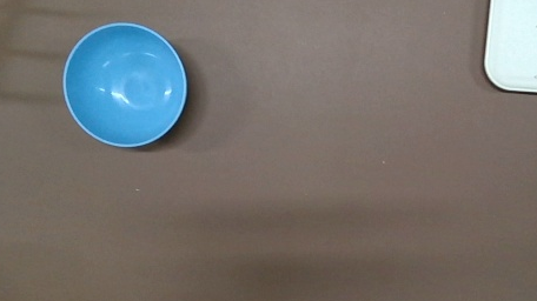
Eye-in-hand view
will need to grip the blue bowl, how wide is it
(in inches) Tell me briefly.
Looks like 5.2 inches.

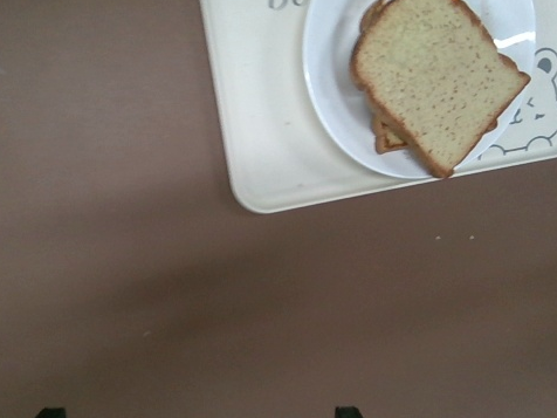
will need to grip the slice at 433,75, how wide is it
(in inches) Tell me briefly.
Looks like 5.5 inches.

